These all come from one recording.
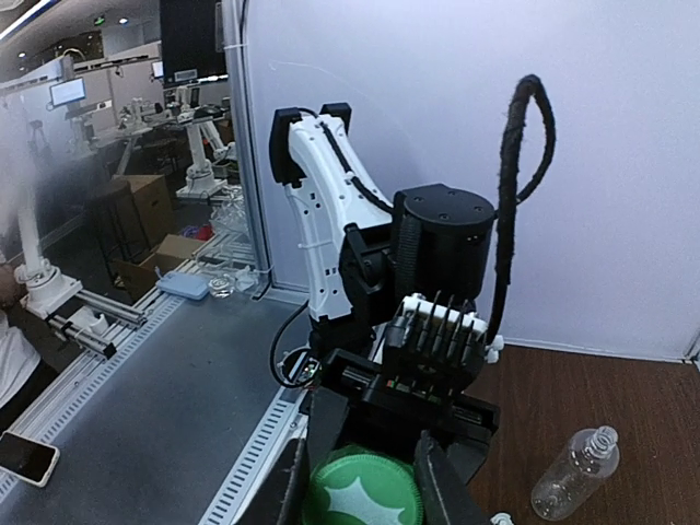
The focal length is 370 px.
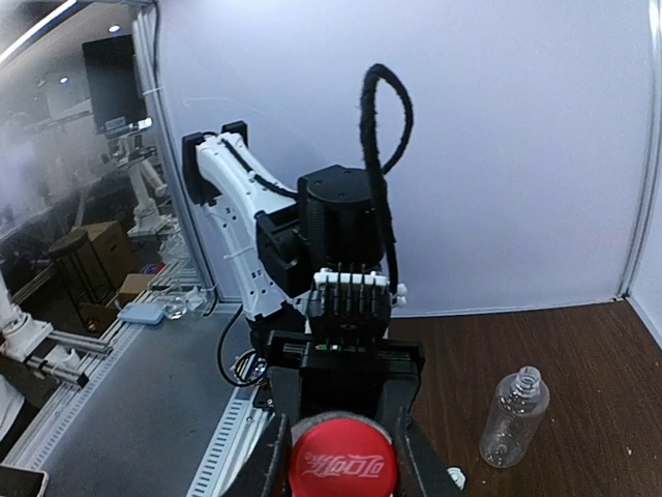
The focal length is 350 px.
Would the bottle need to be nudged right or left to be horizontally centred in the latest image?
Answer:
left
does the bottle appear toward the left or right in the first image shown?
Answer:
right
